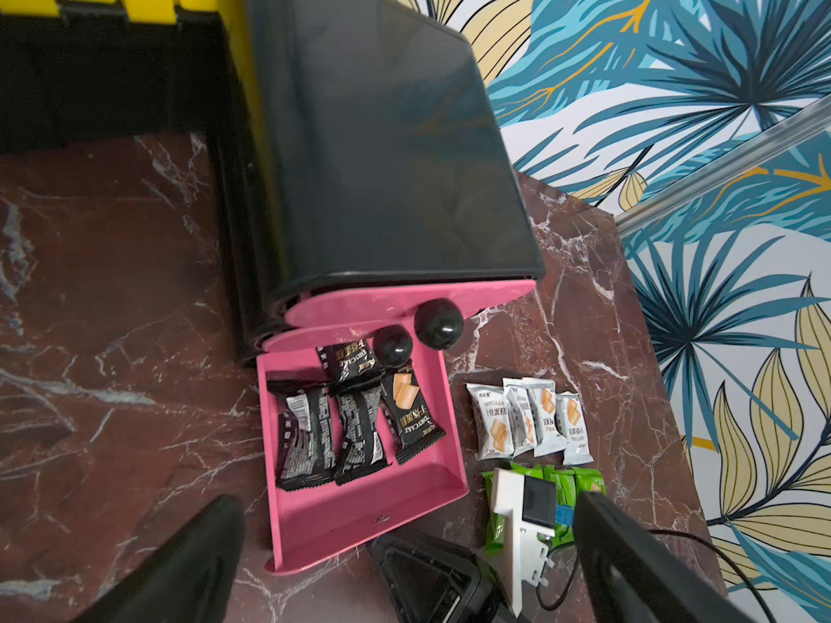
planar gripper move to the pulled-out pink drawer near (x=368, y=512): Left by 0.033 meters, down by 0.190 meters.
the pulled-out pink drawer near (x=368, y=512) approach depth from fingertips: 0.130 meters.
